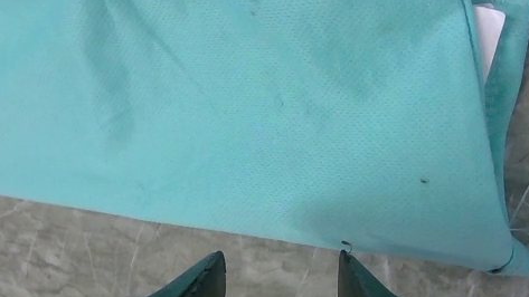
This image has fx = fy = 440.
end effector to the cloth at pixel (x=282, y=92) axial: 6 centimeters
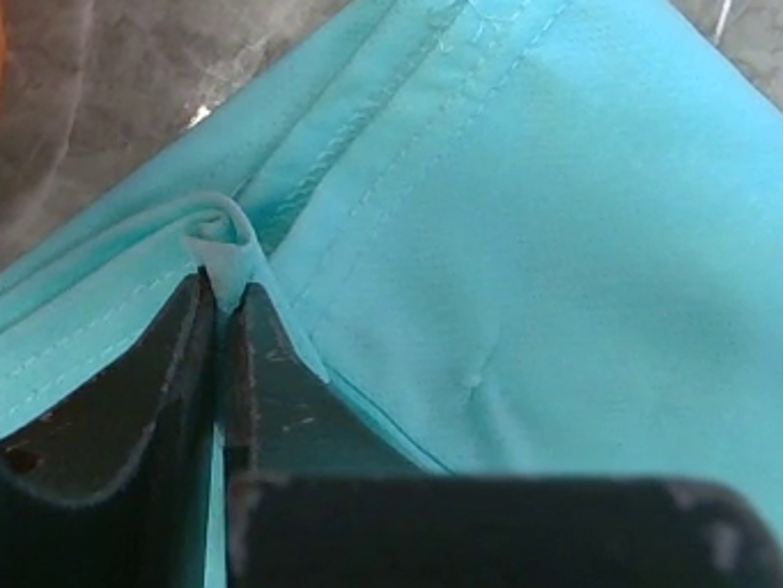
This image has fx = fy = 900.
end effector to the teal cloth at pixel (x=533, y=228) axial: 3 centimeters
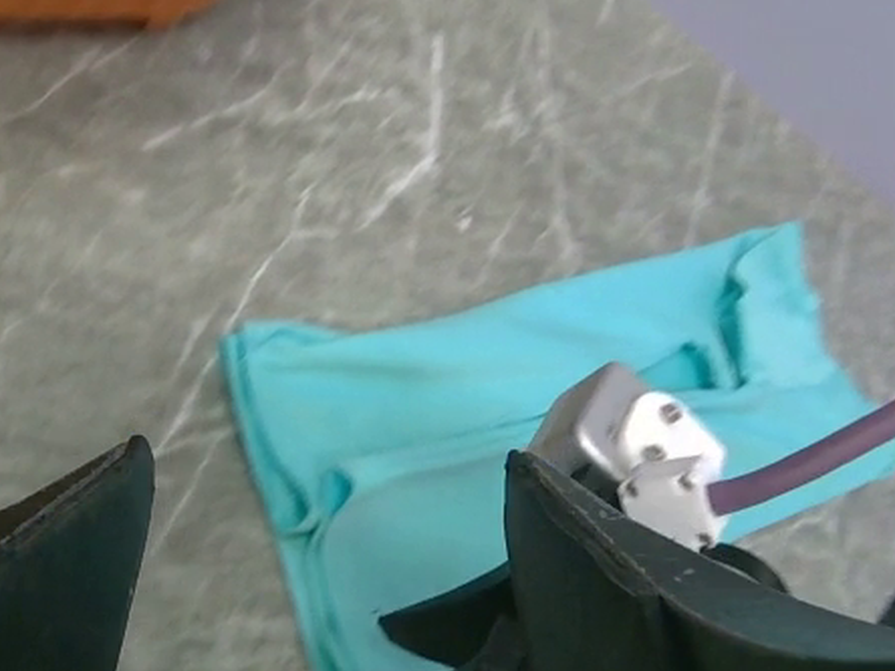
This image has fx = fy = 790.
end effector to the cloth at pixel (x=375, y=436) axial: 14 centimeters
